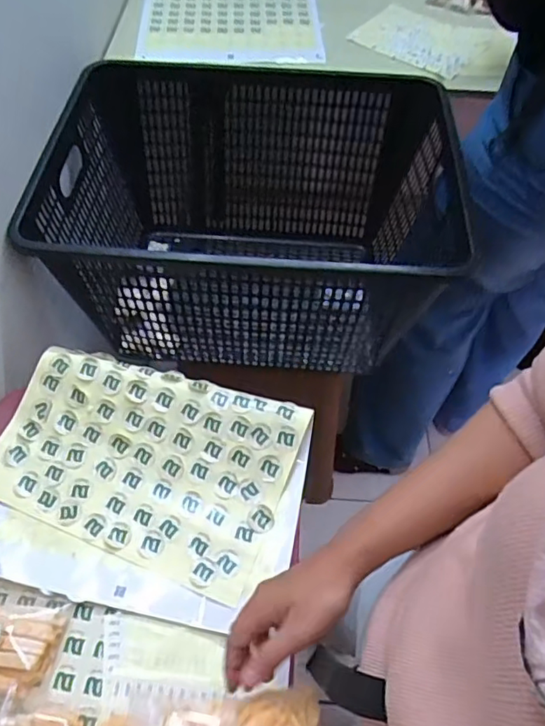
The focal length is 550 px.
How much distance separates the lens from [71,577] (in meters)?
0.559

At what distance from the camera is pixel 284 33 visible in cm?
102.1

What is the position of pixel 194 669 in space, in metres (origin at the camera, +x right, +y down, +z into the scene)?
(-0.075, 0.290, 0.528)

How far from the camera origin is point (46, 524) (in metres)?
0.590

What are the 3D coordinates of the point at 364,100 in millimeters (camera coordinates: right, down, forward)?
(149, -430, 906)

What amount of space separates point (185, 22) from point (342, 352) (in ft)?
2.244

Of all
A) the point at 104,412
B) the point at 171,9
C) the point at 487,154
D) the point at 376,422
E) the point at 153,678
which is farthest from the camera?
the point at 376,422

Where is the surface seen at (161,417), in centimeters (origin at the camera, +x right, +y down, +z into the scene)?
(-12.9, 6.3, 63.5)

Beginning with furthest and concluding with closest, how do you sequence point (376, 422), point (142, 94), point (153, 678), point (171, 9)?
point (376, 422), point (171, 9), point (142, 94), point (153, 678)

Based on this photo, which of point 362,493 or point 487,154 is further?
point 362,493

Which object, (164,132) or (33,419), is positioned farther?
(164,132)

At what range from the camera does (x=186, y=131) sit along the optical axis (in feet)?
3.237

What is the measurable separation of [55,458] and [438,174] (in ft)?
2.129

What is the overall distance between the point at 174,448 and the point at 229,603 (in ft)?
0.570

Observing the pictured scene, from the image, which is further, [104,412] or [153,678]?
[104,412]

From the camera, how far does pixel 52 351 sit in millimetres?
659

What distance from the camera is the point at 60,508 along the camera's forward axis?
60.0 centimetres

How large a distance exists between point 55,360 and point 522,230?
0.666 meters

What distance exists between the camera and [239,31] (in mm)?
1024

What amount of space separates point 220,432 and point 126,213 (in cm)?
58.1

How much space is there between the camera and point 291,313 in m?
0.739

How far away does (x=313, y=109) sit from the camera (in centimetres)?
93.4

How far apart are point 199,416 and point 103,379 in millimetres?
127
